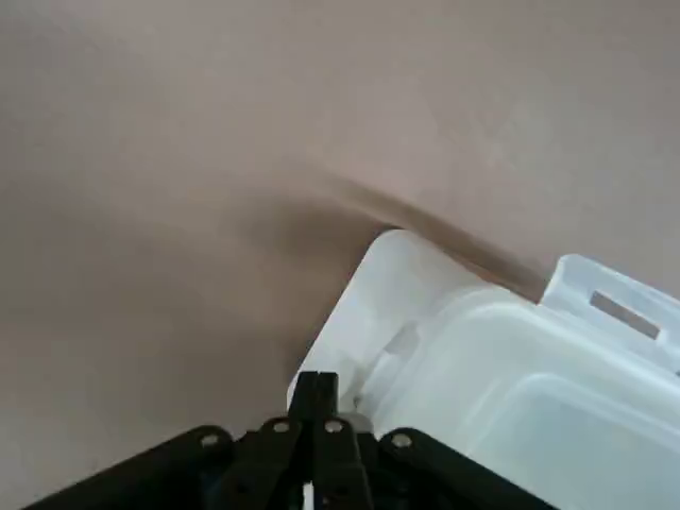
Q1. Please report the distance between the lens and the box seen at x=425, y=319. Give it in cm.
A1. Approx. 13.7 cm.

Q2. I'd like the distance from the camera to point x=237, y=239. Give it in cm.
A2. Approx. 22.4 cm.

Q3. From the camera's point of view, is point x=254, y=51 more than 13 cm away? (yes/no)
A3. Yes.

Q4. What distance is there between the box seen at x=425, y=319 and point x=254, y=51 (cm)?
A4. Approx. 14.8 cm.

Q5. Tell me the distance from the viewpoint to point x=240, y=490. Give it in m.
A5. Approx. 0.077 m.

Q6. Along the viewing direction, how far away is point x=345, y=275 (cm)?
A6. Approx. 24.1 cm.

